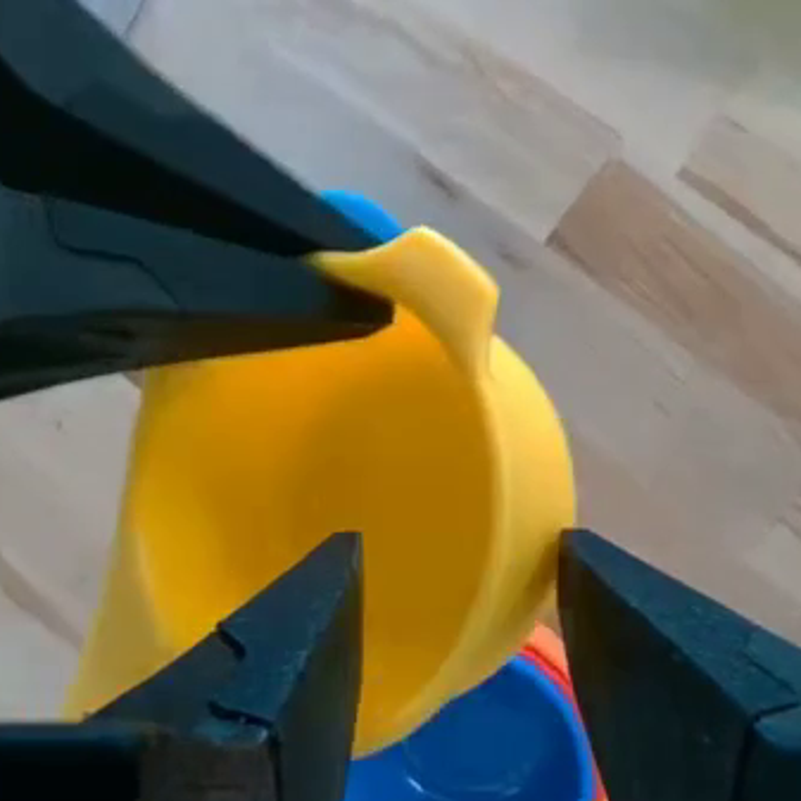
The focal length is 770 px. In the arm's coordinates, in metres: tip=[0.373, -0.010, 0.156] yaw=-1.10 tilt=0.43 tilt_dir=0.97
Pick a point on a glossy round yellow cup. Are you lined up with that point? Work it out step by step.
Glossy round yellow cup: at (379, 436)
Spot straight below the gripper: (472, 561)
Error right in the picture: about -0.019 m
Error up in the picture: about 0.018 m
Picture right, in the arm's axes = (cos(yaw), sin(yaw)) = (cos(-1.10), sin(-1.10)) = (0.454, -0.891)
Picture up, in the arm's axes = (-sin(yaw), cos(yaw)) = (0.891, 0.454)
Move = error right * picture right + error up * picture up = -0.019 * (0.454, -0.891) + 0.018 * (0.891, 0.454) = (0.007, 0.025) m
Target = tip + move = (0.373, -0.010) + (0.007, 0.025) = (0.380, 0.015) m
Length of the move = sqrt(0.007^2 + 0.025^2) = 0.026 m
Lined up (within 0.02 m)? 0.026 >= 0.02, so no
